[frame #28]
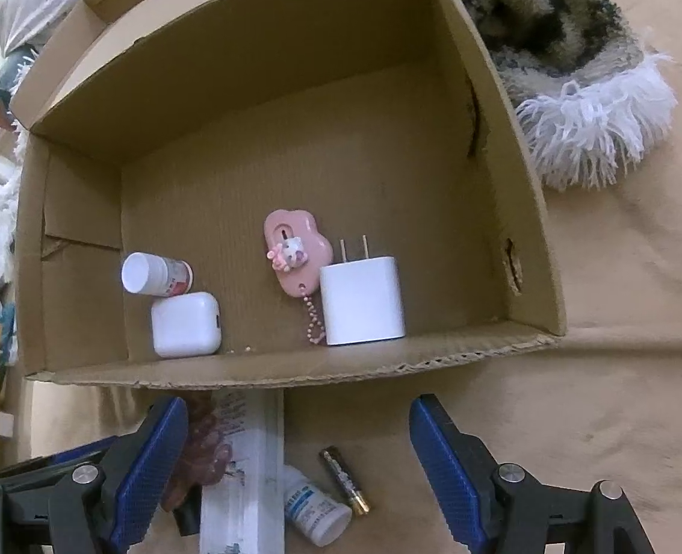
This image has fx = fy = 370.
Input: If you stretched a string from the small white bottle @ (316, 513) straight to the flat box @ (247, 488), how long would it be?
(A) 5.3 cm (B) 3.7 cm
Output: B
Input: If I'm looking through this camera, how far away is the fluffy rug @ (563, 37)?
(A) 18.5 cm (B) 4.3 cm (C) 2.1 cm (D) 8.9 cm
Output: A
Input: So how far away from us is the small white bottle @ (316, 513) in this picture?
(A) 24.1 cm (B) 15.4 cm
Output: B
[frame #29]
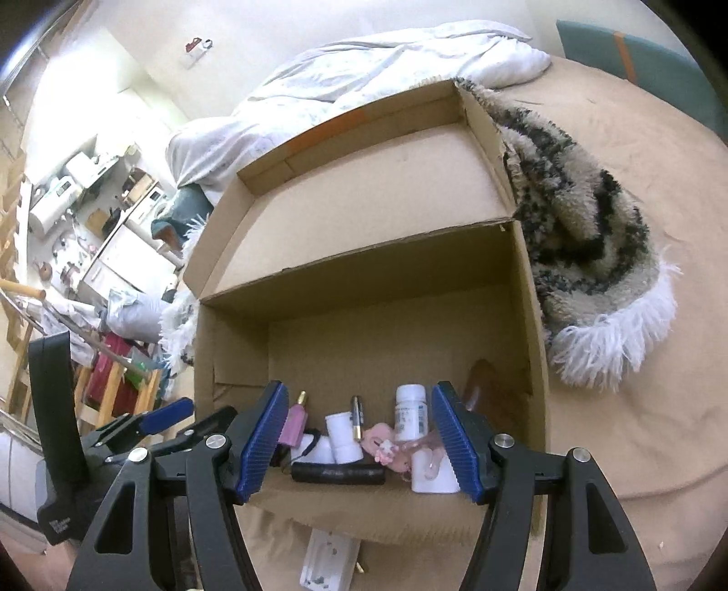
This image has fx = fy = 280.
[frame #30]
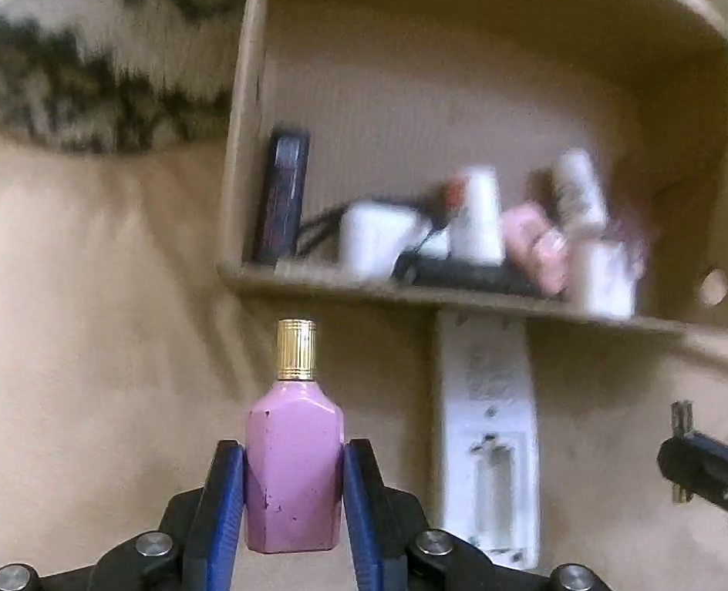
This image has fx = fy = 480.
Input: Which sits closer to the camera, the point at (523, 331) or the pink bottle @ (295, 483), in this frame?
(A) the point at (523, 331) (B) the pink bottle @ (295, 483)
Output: B
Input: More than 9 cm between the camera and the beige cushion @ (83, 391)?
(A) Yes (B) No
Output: A
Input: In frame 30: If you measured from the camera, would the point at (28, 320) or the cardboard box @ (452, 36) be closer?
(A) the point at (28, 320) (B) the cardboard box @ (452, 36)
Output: A
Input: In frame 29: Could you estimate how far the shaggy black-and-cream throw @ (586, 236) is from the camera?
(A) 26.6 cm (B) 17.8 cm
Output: B
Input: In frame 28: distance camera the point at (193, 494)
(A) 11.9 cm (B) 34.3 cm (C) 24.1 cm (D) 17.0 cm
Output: D
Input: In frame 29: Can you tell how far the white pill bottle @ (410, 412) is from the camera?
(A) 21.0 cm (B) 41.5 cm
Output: A
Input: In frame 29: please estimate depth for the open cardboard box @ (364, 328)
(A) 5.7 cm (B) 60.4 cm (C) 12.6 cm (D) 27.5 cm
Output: D
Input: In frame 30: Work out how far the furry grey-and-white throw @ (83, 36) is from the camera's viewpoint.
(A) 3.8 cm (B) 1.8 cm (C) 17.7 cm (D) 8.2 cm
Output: C
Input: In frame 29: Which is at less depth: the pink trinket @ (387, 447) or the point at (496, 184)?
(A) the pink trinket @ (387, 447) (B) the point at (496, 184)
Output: B
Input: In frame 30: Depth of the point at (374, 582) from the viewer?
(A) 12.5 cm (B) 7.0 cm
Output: B
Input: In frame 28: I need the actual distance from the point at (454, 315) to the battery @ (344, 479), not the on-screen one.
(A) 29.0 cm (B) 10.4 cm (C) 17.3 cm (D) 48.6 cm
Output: B
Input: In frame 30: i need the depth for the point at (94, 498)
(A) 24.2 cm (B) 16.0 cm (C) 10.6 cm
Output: B
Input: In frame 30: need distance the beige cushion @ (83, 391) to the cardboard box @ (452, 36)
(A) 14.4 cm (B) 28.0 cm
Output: B
